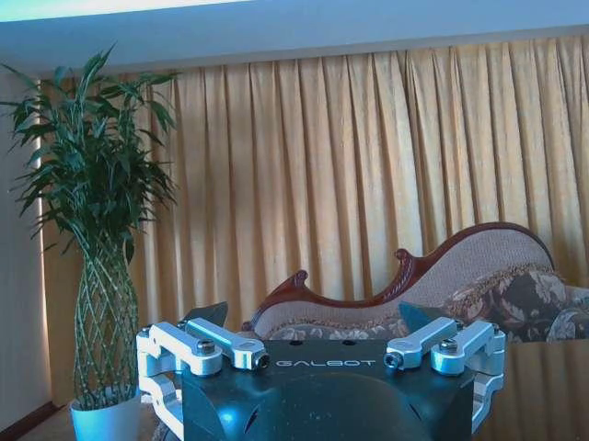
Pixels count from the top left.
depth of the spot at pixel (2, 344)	2.15 m
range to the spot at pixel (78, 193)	1.78 m
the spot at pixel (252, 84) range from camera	2.58 m
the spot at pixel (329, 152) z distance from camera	2.55 m
